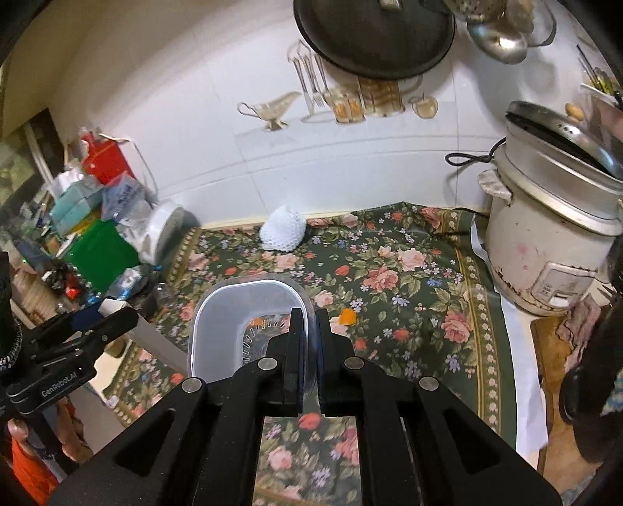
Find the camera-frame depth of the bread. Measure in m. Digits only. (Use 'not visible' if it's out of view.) not visible
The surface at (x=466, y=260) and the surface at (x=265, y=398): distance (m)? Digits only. 0.423
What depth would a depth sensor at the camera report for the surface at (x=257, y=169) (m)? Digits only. 0.476
